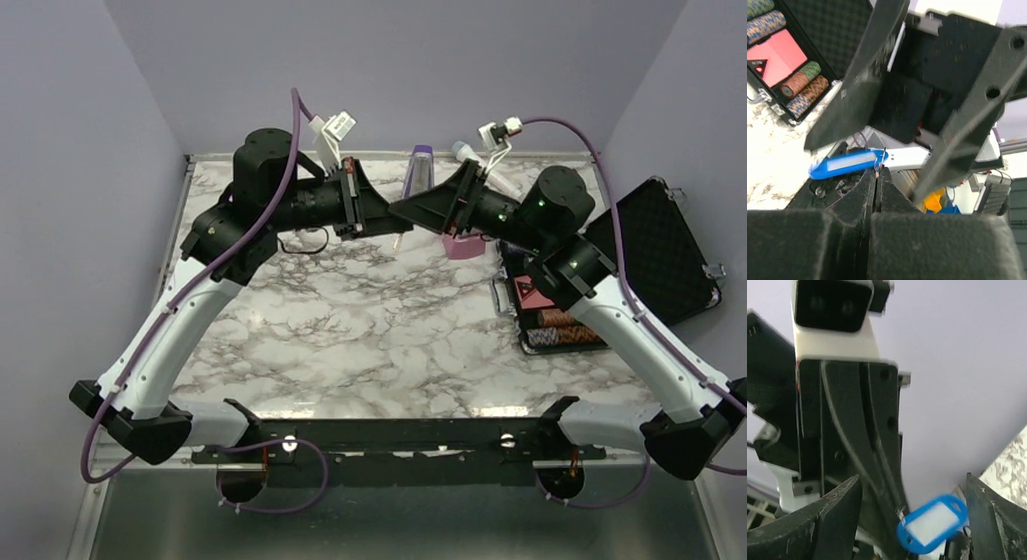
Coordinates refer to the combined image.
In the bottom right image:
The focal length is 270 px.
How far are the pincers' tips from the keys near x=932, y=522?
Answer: Approximately 2.5 cm.
